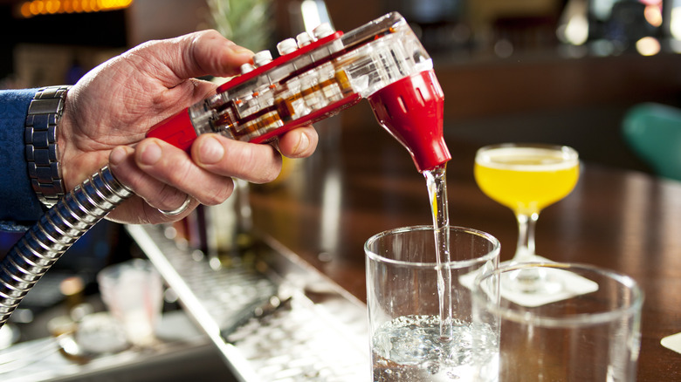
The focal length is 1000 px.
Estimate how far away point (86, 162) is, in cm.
70.4
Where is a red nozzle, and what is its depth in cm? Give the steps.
Position in the image: (415, 117)
Opposite edges: (399, 80), (436, 167)
Size in the image = √((436 − 399)² + (167 − 80)²) = 95 px
Physical size ≈ 5.1 cm
Depth = focal length × physical size ÷ size in the image = 1000 × 5.1 ÷ 95 = 53.7 cm
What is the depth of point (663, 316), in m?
0.641
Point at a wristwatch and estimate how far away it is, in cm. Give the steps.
Position in the image: (44, 143)
Opposite edges: (44, 205), (45, 87)
Size in the image = √((45 − 44)² + (205 − 87)²) = 118 px
Physical size ≈ 7.8 cm
Depth = focal length × physical size ÷ size in the image = 1000 × 7.8 ÷ 118 = 66.1 cm
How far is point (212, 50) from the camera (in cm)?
61.9
